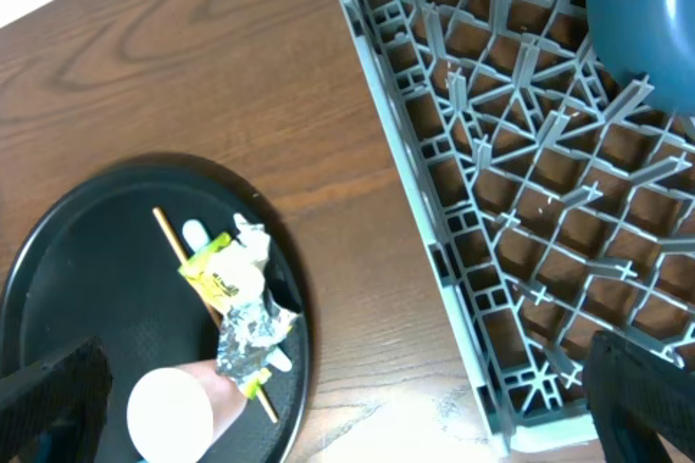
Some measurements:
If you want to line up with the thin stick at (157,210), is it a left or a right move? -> left
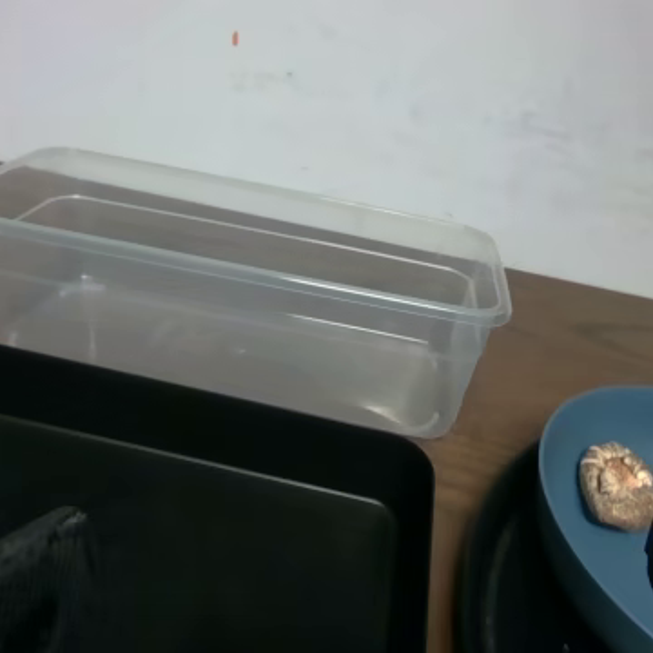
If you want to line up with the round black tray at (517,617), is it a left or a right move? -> right
